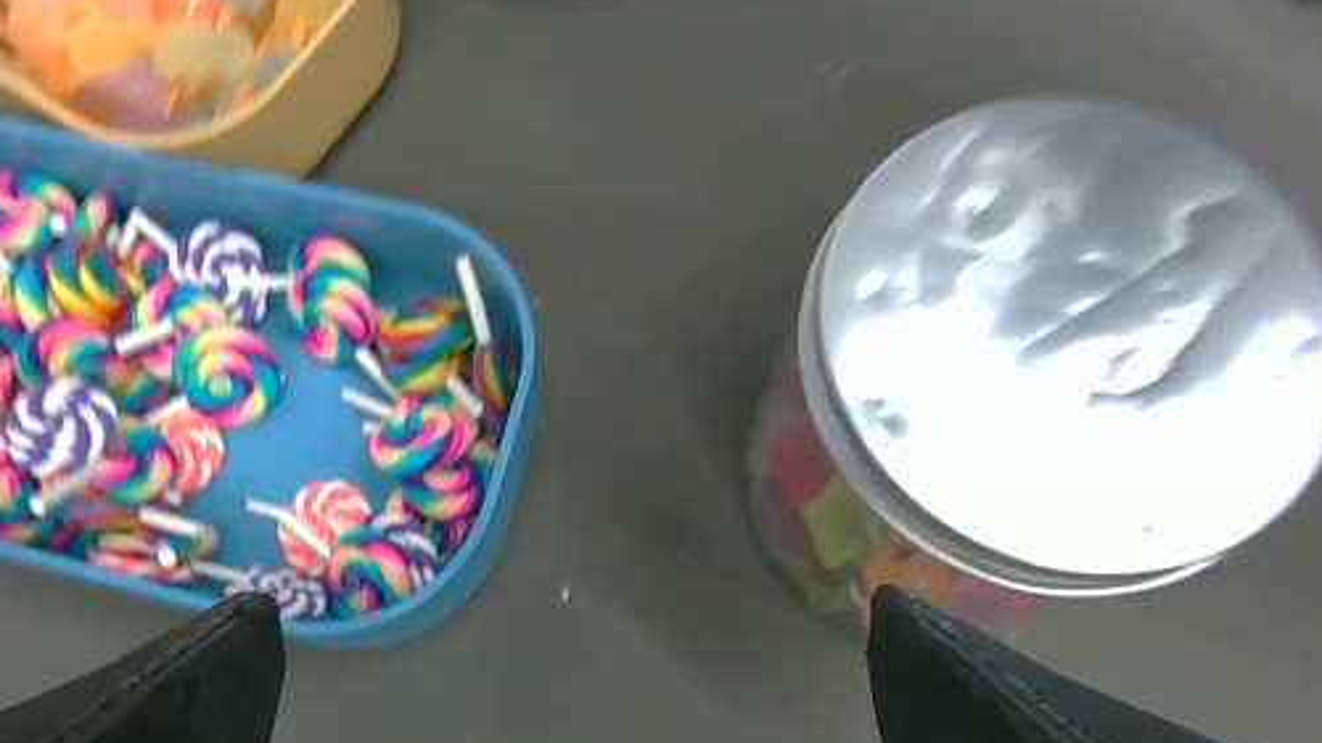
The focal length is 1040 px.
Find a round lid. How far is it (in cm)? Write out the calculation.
Location: (1088, 334)
Opposite edges: (869, 182), (1297, 496)
Apparent span = √((1297 - 869)² + (496 - 182)²) = 531 px
Actual span ≈ 8.3 cm
Depth = focal length × actual span / apparent span = 1040 × 8.3 / 531 = 16.3 cm
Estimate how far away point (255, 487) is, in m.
0.263
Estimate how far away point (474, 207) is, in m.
0.288
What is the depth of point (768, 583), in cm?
25.8
